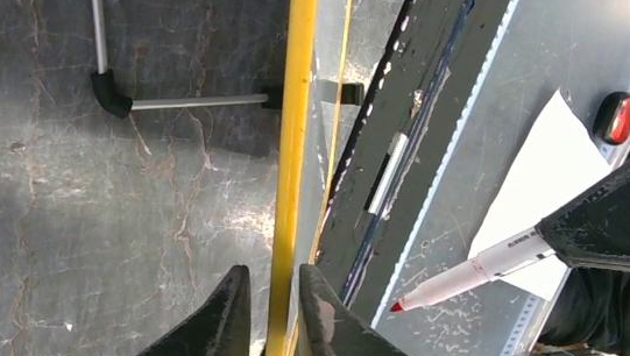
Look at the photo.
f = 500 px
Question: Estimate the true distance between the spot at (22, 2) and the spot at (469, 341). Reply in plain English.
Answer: Somewhere around 0.600 m.

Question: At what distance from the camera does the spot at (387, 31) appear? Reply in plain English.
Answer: Maybe 0.370 m.

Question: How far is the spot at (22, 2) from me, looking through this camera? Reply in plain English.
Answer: The spot at (22, 2) sits about 0.214 m away.

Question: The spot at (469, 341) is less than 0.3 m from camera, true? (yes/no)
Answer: no

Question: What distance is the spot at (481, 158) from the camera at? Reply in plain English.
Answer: Around 0.510 m.

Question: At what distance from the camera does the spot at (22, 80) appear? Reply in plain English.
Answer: 0.222 m from the camera.

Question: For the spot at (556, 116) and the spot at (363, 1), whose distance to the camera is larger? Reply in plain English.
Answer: The spot at (556, 116) is further away.

